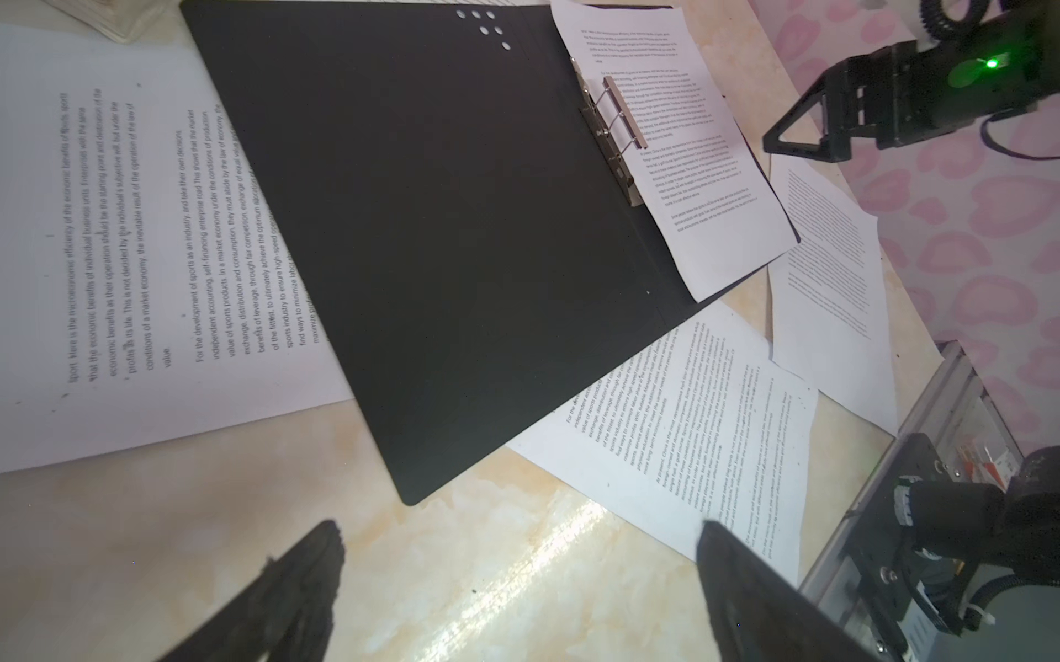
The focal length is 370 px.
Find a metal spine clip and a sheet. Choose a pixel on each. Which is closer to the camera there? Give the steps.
Metal spine clip: pixel (591, 111), depth ≈ 33.2 cm
Sheet: pixel (163, 334), depth ≈ 18.1 cm
Compare the depths: 18.1 < 33.2
Answer: sheet
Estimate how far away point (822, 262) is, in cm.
43.8
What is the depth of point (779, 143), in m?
0.34
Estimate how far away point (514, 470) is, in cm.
23.2
